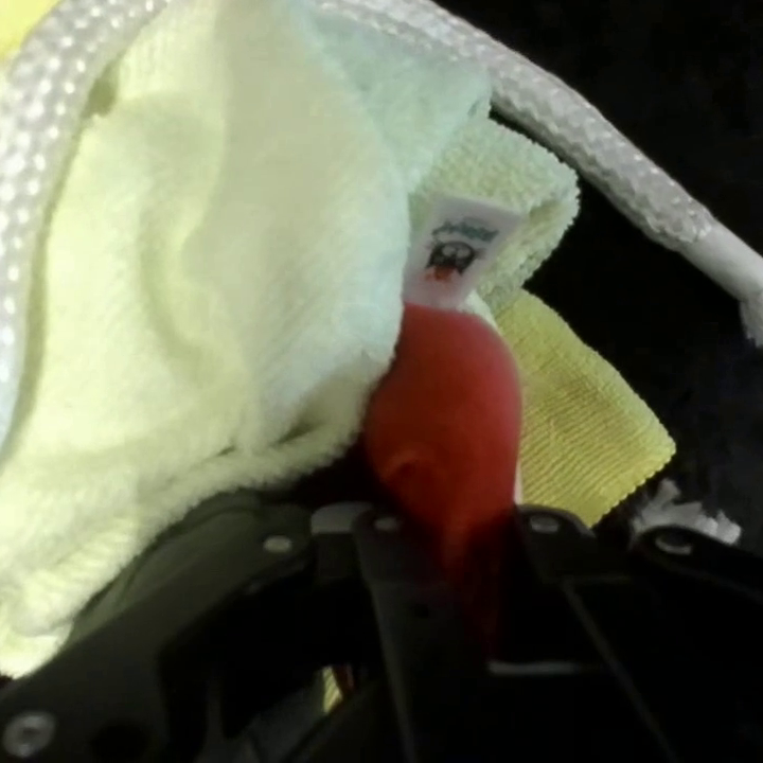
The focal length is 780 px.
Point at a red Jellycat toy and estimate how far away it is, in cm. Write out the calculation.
Position in the image: (444, 411)
Endpoints: (370, 465), (516, 475)
Size in pixels = √((516 − 370)² + (475 − 465)²) = 146 px
True size ≈ 2.5 cm
Distance from the camera = focal length × true size / size in pixels = 780 × 2.5 / 146 = 13.4 cm
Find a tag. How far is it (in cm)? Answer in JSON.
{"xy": [468, 226], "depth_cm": 15.3}
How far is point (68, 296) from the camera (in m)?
0.144
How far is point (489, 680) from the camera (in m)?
0.087
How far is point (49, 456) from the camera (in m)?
0.145
